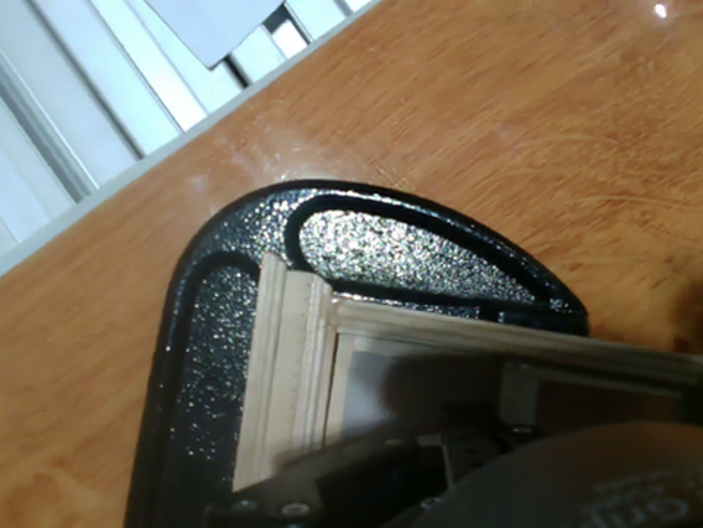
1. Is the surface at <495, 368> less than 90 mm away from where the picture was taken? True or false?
False.
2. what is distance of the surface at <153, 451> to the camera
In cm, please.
22.2 cm.
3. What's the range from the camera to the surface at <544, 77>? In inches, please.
9.4 in.
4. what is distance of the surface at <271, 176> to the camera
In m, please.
0.238 m.
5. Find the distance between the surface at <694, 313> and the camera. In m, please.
0.238 m.
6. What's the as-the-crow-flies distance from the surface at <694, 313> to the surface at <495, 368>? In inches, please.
3.3 in.
